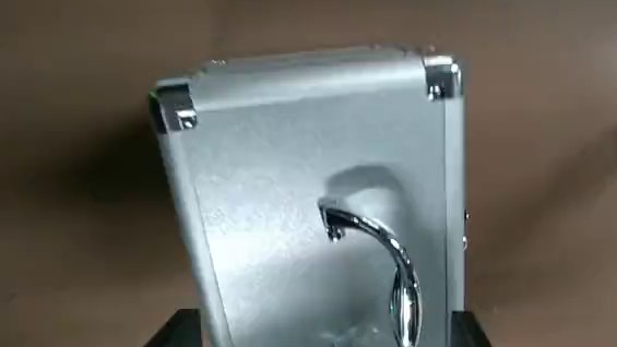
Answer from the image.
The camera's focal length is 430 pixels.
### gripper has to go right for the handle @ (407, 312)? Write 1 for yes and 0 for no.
1

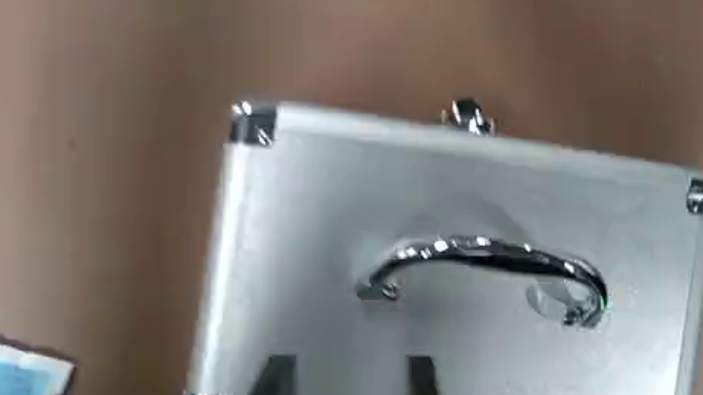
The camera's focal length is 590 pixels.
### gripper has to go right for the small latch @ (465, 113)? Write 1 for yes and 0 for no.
1

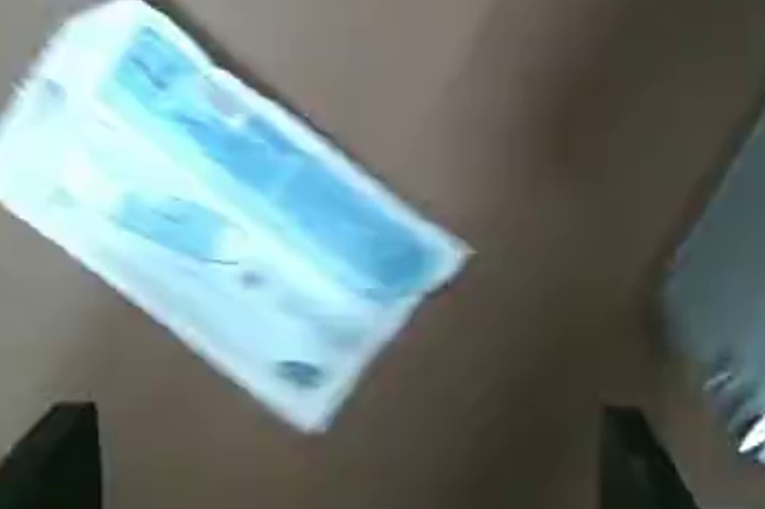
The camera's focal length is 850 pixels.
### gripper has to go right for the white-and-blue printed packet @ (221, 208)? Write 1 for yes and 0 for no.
0

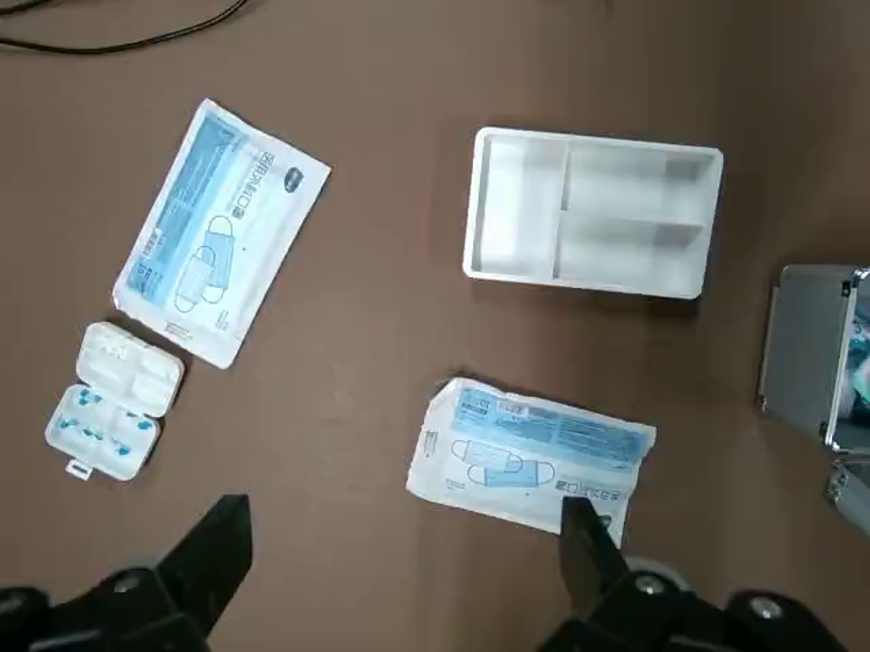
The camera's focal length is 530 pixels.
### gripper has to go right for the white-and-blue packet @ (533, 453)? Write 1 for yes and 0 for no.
1

